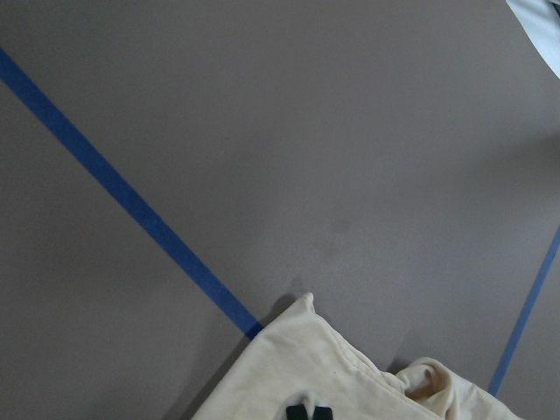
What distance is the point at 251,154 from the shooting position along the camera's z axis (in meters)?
0.240

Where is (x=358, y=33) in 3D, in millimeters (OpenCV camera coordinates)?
(57, -131, 298)

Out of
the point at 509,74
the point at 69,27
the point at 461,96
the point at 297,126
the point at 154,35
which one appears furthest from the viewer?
the point at 509,74

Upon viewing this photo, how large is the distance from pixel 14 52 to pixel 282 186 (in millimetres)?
151

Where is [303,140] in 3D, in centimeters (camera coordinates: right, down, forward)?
(1.4, -4.6, 25.9)

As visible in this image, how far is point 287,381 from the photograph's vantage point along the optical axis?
221mm

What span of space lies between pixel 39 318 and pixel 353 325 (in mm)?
169

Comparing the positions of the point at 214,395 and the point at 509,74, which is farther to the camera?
the point at 509,74

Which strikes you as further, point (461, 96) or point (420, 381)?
point (461, 96)

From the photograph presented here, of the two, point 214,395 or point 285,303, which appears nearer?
point 214,395

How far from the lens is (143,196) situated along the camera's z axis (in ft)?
0.679

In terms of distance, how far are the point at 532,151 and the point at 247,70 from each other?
0.285 metres

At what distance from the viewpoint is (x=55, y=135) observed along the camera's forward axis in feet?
0.633

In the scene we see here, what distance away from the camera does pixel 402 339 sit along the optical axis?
10.48 inches

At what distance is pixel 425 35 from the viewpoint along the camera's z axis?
0.333 metres

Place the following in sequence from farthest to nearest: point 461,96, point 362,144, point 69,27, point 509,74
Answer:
point 509,74, point 461,96, point 362,144, point 69,27

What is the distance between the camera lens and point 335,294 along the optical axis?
250 millimetres

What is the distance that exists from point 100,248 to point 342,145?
0.162 meters

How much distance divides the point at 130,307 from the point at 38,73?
0.395ft

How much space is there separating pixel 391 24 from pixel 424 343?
0.781ft

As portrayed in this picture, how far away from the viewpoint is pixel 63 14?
0.203m

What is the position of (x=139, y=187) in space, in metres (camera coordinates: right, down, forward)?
(-0.071, -0.013, 0.207)

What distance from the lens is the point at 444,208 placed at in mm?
308
